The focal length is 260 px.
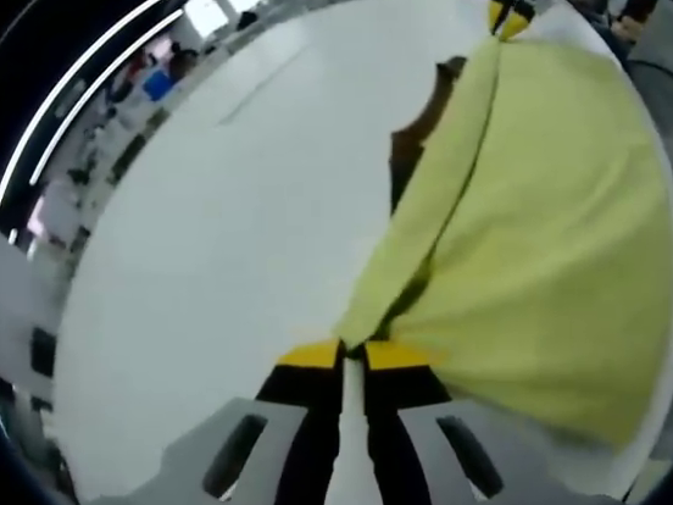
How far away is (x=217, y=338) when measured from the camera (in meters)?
0.174

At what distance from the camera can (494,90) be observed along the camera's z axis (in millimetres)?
161

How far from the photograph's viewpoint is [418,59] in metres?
0.232

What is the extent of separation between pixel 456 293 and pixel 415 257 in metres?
0.029

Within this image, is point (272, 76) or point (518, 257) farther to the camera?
point (272, 76)

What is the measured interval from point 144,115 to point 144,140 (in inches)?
34.64

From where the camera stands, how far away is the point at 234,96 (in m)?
0.419

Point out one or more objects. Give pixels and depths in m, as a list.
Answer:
- dark brown template (418, 140): 0.165 m
- yellow-green garment (559, 214): 0.104 m
- white table (217, 262): 0.209 m

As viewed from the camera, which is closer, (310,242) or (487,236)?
(487,236)

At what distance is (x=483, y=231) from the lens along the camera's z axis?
122 millimetres

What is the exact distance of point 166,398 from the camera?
0.169 meters

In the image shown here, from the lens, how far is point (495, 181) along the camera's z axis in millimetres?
130

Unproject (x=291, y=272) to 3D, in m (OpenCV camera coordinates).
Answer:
(-0.030, 0.014, 0.171)

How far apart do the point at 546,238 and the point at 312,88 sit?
31.3 centimetres

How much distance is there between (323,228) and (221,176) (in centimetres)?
17.7

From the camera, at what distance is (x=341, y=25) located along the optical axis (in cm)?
42.3

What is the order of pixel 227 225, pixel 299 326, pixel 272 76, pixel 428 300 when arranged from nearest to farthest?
pixel 428 300 < pixel 299 326 < pixel 227 225 < pixel 272 76

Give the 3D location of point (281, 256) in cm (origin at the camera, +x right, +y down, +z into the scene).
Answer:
(-3.9, 0.3, 18.1)
